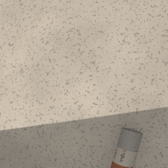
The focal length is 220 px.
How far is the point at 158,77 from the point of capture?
0.205 metres

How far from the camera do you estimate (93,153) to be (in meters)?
0.208

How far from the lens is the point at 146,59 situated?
0.684ft

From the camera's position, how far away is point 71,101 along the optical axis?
0.710ft

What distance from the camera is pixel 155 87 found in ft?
0.671

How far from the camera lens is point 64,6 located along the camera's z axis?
0.747ft
